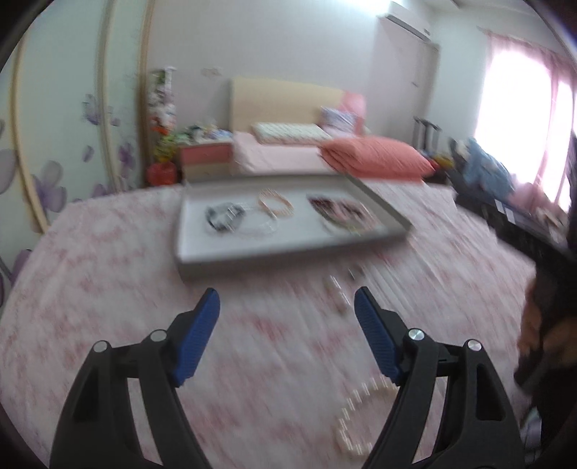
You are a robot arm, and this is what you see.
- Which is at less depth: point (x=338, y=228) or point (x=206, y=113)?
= point (x=338, y=228)
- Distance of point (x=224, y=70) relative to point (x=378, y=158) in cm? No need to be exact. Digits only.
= 159
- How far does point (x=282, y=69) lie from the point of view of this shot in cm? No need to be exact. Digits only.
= 172
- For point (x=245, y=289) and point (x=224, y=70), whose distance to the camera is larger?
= point (x=224, y=70)
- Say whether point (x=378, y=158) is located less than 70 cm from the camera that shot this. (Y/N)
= N.
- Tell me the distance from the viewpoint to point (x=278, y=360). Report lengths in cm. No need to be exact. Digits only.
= 16
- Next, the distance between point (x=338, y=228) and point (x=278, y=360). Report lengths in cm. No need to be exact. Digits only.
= 22
